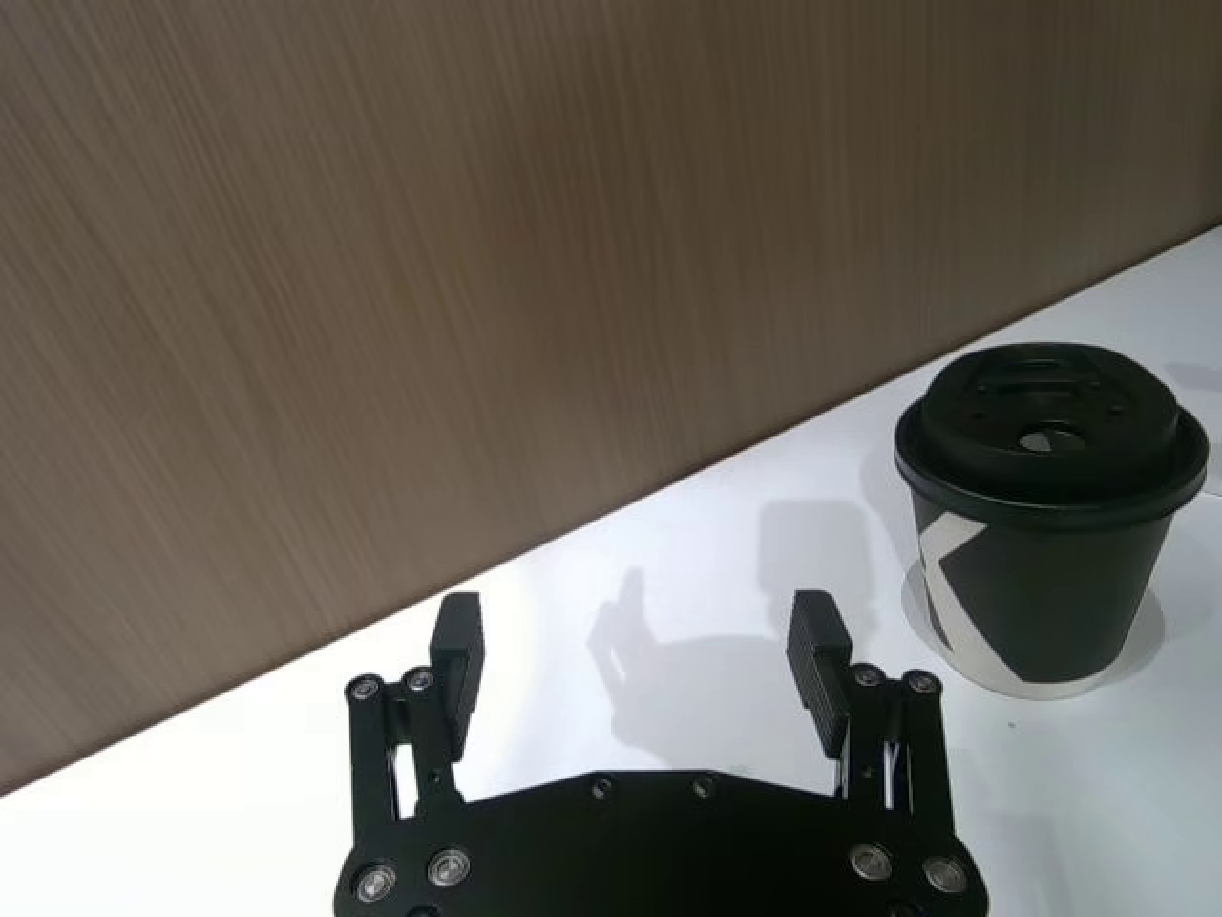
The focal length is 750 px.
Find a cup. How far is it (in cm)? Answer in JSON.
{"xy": [1041, 554], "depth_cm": 22.5}
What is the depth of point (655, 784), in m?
0.12
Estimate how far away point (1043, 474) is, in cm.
21.4
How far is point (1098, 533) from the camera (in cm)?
21.6
